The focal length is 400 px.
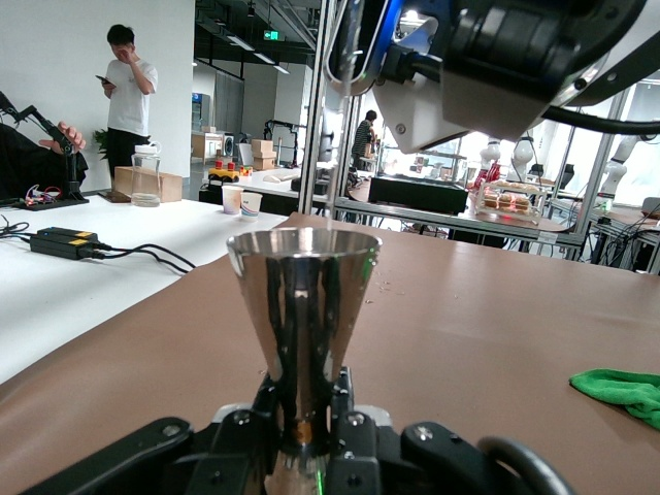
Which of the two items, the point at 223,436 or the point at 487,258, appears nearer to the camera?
the point at 223,436

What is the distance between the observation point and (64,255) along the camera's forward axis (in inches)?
30.73

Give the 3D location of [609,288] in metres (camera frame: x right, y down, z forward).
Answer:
(0.731, 0.096, 1.046)

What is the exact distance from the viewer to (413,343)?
605 millimetres

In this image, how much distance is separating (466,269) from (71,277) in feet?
2.887

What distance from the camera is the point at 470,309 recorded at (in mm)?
769

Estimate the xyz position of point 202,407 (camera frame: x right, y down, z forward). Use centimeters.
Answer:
(-13.3, 16.0, 40.6)

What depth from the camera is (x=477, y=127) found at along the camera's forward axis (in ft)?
0.666

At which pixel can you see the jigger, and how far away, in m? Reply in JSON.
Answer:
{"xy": [301, 311], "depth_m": 0.109}

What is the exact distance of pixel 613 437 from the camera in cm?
44.5

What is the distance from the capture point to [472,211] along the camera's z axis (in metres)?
2.208

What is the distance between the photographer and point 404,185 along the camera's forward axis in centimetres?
198.1

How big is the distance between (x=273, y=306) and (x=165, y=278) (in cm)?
70.1

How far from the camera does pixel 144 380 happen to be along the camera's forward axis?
436mm

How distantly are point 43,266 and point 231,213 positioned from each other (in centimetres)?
68.5

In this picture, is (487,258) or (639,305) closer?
(639,305)

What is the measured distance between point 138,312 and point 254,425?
0.534 meters

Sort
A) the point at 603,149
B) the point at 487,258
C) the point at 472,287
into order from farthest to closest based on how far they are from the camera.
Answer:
the point at 603,149 → the point at 487,258 → the point at 472,287
